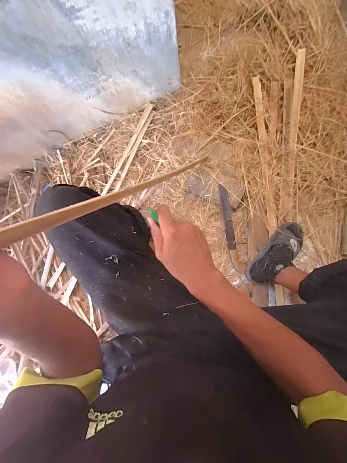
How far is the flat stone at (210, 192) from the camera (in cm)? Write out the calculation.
Endpoints: (186, 180), (242, 197)
True span ≈ 21.2 cm
Span in pixels = √((242 - 186)² + (197 - 180)²) = 59 px
Focal length ≈ 210 px
Depth = focal length · true span / span in pixels = 210 · 21.2 / 59 = 75.5 cm
